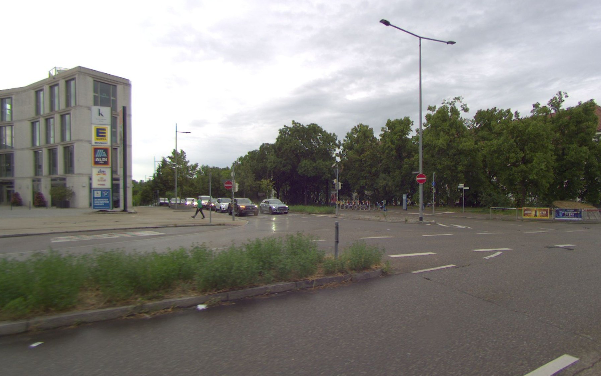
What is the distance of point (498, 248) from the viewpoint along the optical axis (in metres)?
9.34

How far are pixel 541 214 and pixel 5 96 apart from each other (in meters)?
69.5

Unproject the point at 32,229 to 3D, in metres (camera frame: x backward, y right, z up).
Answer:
(-15.32, -12.33, -1.84)

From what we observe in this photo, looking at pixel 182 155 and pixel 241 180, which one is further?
pixel 241 180

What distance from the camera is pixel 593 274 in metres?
6.35

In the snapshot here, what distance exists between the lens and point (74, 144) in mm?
40254

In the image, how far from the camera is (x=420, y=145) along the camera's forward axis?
4245cm

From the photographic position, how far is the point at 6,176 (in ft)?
157

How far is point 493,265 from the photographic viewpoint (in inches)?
274

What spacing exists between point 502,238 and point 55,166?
50646 millimetres

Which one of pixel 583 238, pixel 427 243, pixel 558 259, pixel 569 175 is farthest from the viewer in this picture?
pixel 569 175

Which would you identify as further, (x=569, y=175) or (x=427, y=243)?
(x=569, y=175)

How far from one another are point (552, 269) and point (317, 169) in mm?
43229

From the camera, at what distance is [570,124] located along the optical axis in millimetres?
35249

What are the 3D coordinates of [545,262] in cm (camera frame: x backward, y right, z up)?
(-743, 568, -165)

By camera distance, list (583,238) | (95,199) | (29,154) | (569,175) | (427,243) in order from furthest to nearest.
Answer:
(29,154)
(569,175)
(95,199)
(583,238)
(427,243)

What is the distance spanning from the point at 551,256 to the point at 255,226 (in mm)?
12052

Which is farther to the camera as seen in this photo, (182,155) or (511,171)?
(182,155)

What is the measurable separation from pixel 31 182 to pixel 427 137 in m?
53.8

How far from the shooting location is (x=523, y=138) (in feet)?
107

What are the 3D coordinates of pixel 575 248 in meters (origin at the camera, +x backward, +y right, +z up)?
(-9.51, 8.16, -1.71)

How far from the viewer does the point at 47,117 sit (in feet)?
147

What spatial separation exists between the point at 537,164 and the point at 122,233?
113 ft
